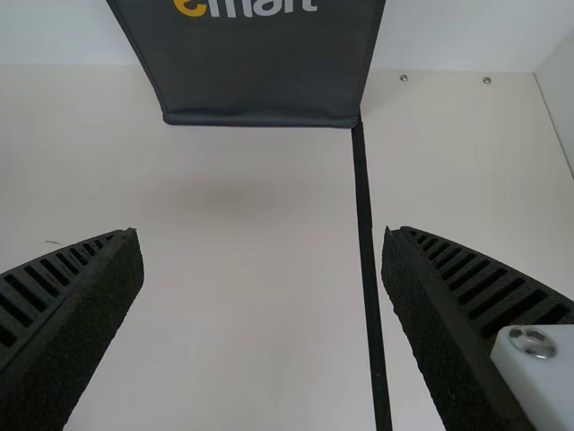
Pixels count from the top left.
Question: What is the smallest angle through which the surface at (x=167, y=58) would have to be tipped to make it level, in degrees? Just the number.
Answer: 86

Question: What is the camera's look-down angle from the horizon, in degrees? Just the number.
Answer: 65

